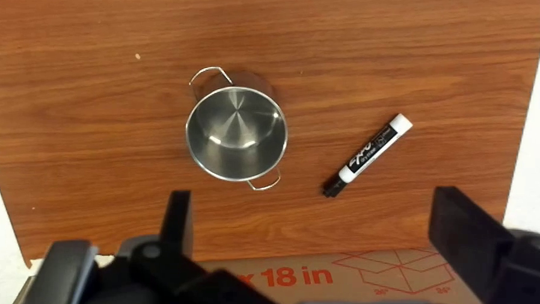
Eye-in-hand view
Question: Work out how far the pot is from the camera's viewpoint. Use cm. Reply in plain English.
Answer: I'd estimate 47.6 centimetres.

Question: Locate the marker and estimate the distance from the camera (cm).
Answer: <367, 155>, 50.0 centimetres

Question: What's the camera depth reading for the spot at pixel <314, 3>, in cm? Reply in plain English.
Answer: Maybe 42.8 centimetres.

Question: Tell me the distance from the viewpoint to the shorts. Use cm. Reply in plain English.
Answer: I can't spot any shorts.

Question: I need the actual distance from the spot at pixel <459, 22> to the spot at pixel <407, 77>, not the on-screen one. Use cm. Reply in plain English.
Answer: About 6.9 centimetres apart.

